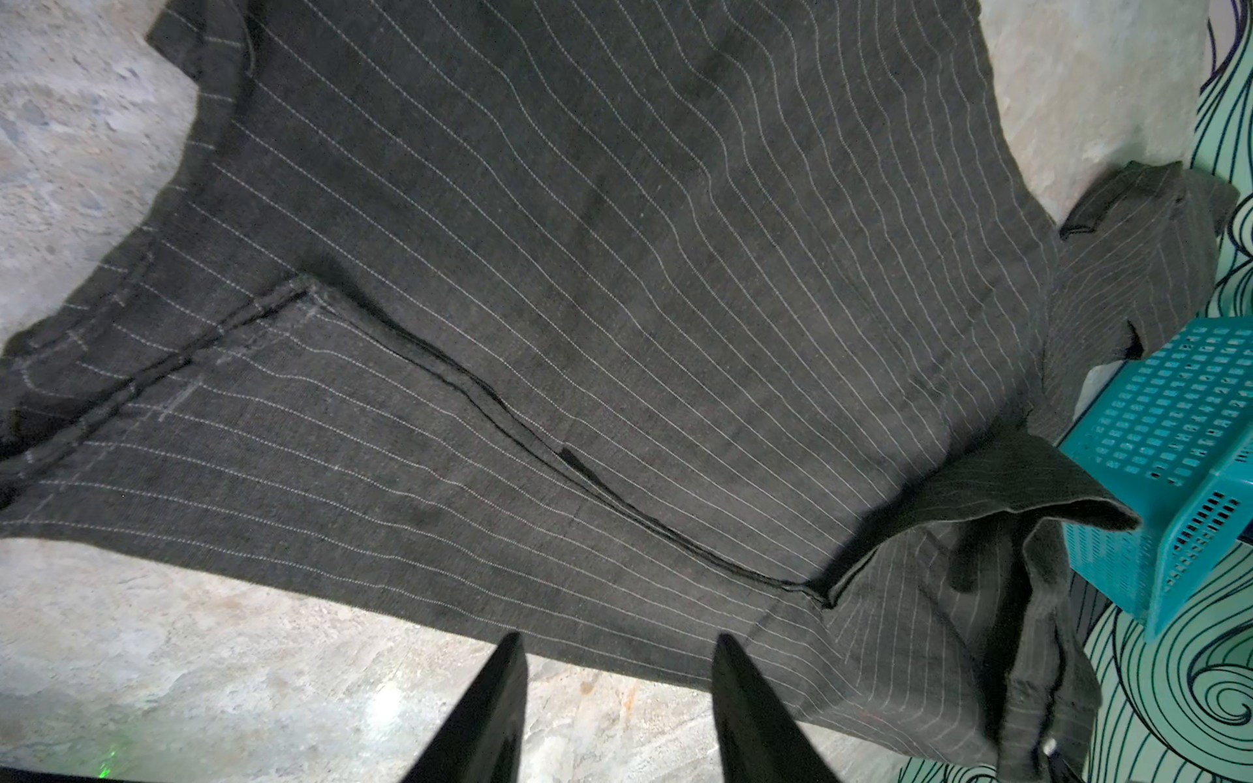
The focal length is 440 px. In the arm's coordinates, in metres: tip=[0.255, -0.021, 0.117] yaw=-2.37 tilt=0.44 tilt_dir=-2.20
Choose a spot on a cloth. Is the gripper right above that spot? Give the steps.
Cloth: pixel (563, 330)
Going straight down, the gripper lands at: (503, 434)
Gap right in the image ≈ 0.028 m
Gap up in the image ≈ 0.039 m
Image right, in the arm's axes = (cos(yaw), sin(yaw)) = (cos(-2.37), sin(-2.37)) = (-0.717, -0.697)
Image up, in the arm's axes = (-sin(yaw), cos(yaw)) = (0.697, -0.717)
Move = gap right × image right + gap up × image up = 0.028 × (-0.717, -0.697) + 0.039 × (0.697, -0.717) = (0.007, -0.047) m
Target = tip + move = (0.255, -0.021) + (0.007, -0.047) = (0.262, -0.068) m
Length of the move = √(0.007² + (-0.047)²) = 0.048 m
Lined up (within 0.02 m)? 0.048 ≥ 0.02, so no
